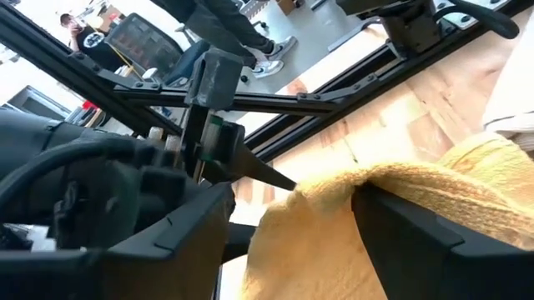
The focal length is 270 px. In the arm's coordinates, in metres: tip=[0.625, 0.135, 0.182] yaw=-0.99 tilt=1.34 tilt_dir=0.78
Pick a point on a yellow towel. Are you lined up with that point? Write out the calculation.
Yellow towel: pixel (335, 187)
Where the gripper would land if lowered straight down: (292, 196)
Offset right in the picture ≈ 0.019 m
Offset up in the picture ≈ -0.008 m, ignoring height (the point only appears above the landing spot because of the viewpoint)
Picture right, in the arm's axes = (cos(yaw), sin(yaw)) = (cos(-0.99), sin(-0.99)) = (0.549, -0.836)
Picture up, in the arm's axes = (-sin(yaw), cos(yaw)) = (0.836, 0.549)
Move = offset right * picture right + offset up * picture up = 0.019 * (0.549, -0.836) + (-0.008) * (0.836, 0.549) = (0.004, -0.020) m
Target = tip + move = (0.625, 0.135) + (0.004, -0.020) = (0.629, 0.115) m
Distance to move = sqrt(0.004^2 + (-0.020)^2) = 0.02040 m
Lined up (within 0.02 m)? 0.02040 >= 0.02, so no
